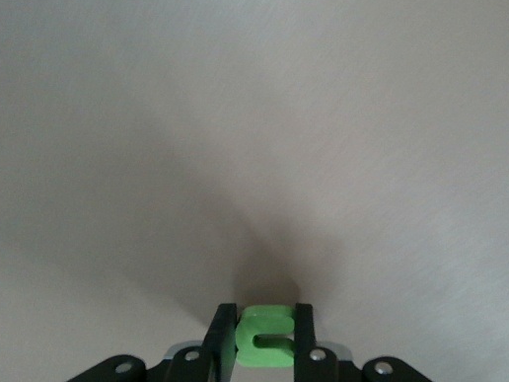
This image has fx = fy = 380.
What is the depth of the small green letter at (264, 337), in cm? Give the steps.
Physical size: about 2.4 cm
Edges: (264, 305), (264, 366)
Size in the image = 366 - 305 = 61 px
Depth = focal length * physical size / size in the image = 380 * 2.4 / 61 = 15.0 cm
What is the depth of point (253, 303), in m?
0.161
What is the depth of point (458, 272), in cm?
16.0
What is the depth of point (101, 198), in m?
0.153
